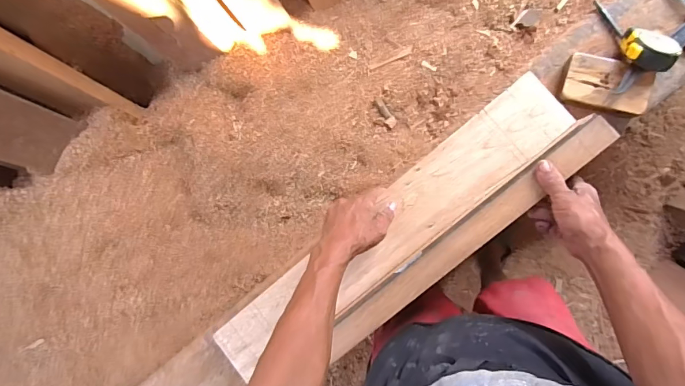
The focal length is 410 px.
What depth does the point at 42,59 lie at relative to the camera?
0.811m

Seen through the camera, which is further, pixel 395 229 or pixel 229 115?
pixel 229 115

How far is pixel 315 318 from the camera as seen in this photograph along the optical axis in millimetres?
483

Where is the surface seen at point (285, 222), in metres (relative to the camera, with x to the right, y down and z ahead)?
(-0.125, 0.067, 0.942)

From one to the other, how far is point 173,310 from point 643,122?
1287 mm

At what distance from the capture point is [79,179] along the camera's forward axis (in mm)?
916

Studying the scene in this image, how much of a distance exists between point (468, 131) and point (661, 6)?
0.352 m

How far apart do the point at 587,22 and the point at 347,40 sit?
0.514 meters

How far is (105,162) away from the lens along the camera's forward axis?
92.1cm

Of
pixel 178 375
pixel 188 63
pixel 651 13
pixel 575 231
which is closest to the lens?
pixel 575 231

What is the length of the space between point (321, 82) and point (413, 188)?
1.387 ft

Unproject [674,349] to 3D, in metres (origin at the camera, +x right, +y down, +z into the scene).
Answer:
(0.310, 0.146, 0.369)

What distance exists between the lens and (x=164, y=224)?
0.901 metres

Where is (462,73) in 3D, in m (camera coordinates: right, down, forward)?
(0.283, -0.279, 0.942)

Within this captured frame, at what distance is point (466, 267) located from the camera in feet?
4.132

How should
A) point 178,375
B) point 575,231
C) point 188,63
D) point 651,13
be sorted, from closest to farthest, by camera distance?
point 575,231 < point 651,13 < point 178,375 < point 188,63

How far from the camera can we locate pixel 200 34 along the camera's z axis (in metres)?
0.901

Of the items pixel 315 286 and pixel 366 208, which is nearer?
pixel 315 286

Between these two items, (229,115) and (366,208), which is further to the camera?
(229,115)

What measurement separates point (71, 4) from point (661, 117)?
1.459 meters

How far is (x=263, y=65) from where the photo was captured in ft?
3.051

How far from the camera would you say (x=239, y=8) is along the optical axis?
0.873m

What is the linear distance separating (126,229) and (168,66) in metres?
0.407
